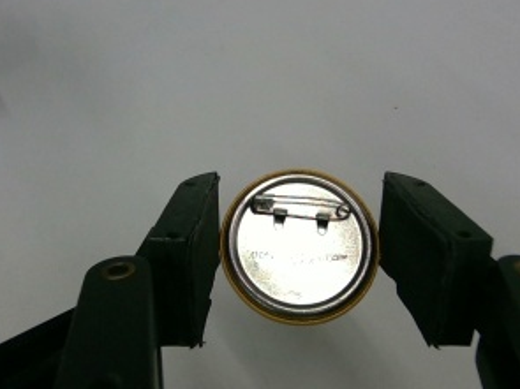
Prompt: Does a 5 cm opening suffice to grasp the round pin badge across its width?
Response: yes

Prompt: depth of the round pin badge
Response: roughly 8.9 cm

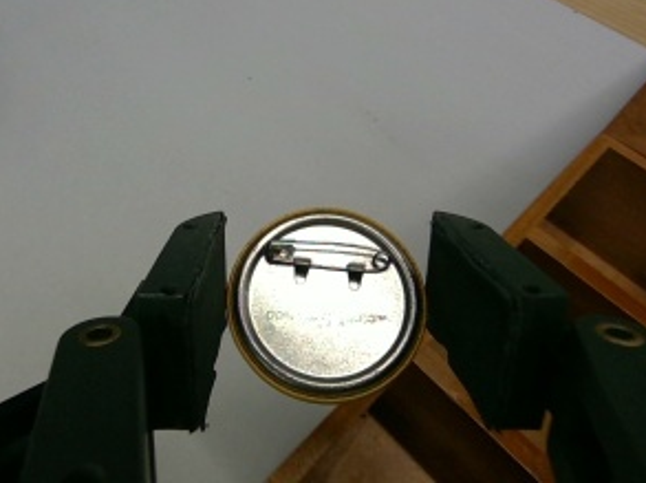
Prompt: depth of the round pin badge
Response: roughly 9.0 cm

